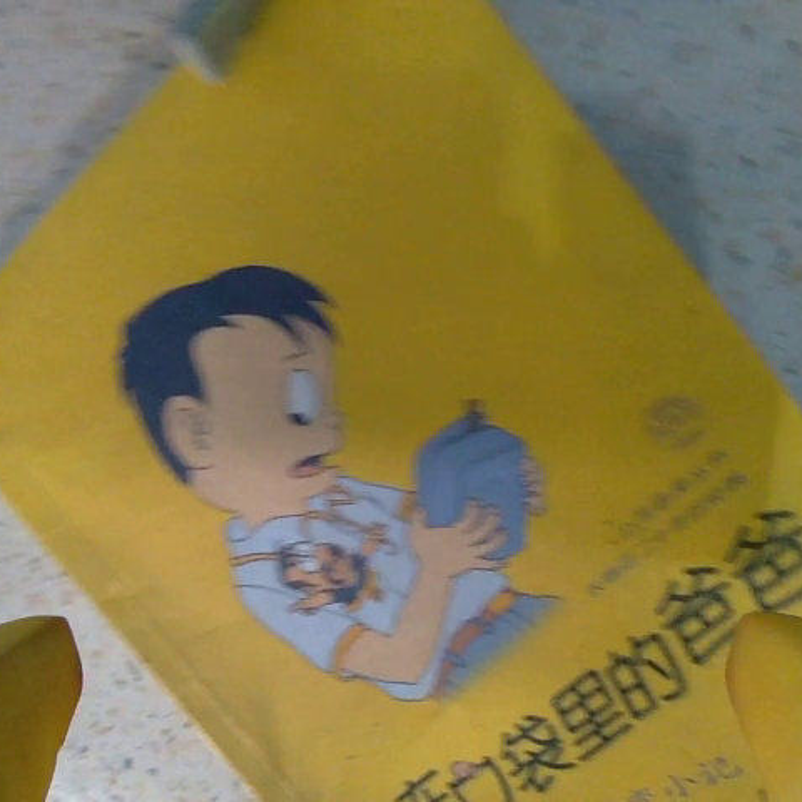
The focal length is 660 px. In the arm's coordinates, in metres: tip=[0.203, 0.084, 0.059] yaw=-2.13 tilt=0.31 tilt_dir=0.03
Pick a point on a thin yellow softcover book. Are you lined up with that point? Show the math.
Thin yellow softcover book: at (361, 391)
Going straight down, the gripper lands at: (433, 546)
Offset right in the image ≈ -0.014 m
Offset up in the image ≈ 0.030 m
Image right, in the arm's axes = (cos(yaw), sin(yaw)) = (cos(-2.13), sin(-2.13)) = (-0.531, -0.848)
Image up, in the arm's axes = (-sin(yaw), cos(yaw)) = (0.848, -0.531)
Move = offset right × image right + offset up × image up = -0.014 × (-0.531, -0.848) + 0.030 × (0.848, -0.531) = (0.033, -0.004) m
Target = tip + move = (0.203, 0.084) + (0.033, -0.004) = (0.236, 0.080) m
Distance to move = √(0.033² + (-0.004)²) = 0.033 m
Lined up (within 0.02 m)? 0.033 ≥ 0.02, so no
